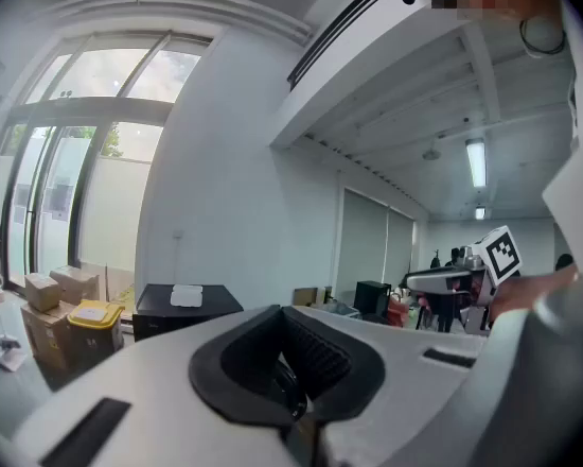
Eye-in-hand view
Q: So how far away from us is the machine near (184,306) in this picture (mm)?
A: ~720 millimeters
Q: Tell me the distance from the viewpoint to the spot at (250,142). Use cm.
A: ~169.0 centimeters
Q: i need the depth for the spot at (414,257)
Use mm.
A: ~4406 millimeters
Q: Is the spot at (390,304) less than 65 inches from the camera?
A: nope
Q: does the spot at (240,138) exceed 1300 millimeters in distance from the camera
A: yep
